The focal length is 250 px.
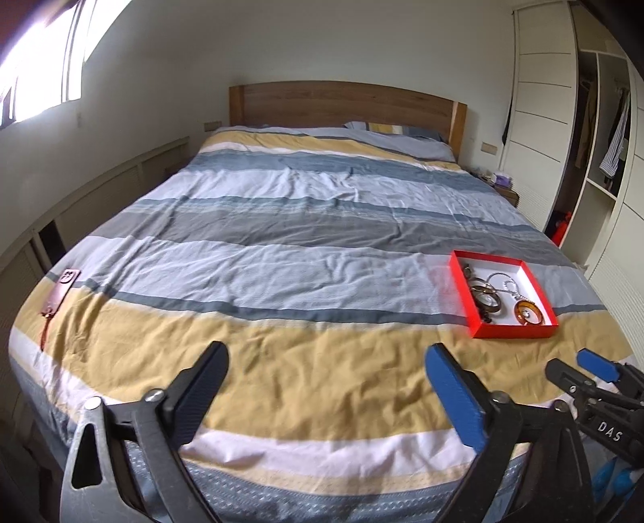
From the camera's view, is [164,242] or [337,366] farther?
[164,242]

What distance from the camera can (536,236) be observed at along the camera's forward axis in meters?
0.677

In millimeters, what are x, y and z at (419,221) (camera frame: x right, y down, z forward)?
(263, -152, 662)

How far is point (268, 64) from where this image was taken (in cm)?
134.0

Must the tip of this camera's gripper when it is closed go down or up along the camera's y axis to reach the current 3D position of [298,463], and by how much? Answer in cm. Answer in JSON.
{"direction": "down", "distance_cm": 15.3}

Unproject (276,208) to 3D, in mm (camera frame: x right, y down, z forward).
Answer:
(-139, -181, 657)

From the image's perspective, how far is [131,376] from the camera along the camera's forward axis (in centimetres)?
25.0

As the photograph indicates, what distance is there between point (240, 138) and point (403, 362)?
1.520 metres

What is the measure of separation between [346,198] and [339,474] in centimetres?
71.3

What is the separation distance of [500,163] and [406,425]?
2394mm

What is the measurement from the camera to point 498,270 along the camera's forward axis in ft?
1.597

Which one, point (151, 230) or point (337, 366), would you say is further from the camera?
point (151, 230)

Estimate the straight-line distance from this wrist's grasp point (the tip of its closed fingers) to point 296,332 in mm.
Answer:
226

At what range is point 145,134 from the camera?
1174 mm

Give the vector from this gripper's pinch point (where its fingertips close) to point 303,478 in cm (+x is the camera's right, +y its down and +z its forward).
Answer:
(-2.3, 16.5, 5.1)

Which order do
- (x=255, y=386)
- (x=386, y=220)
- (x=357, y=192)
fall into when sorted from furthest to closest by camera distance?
(x=357, y=192)
(x=386, y=220)
(x=255, y=386)

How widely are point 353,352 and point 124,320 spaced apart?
0.387m

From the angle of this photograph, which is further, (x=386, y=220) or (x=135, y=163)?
(x=135, y=163)

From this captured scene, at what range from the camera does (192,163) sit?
1.089 m

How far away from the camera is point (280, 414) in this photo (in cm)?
24.6

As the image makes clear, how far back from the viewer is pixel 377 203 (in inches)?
29.23

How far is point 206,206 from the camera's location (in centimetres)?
66.2

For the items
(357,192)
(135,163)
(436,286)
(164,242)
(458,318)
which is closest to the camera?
(458,318)

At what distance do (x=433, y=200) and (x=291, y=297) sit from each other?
681mm

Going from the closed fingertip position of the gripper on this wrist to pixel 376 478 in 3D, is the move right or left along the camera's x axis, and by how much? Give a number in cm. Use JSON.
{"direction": "right", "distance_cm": 5.1}

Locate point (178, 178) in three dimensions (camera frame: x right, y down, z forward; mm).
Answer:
(-655, -422, 891)

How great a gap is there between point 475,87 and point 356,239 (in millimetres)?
1994
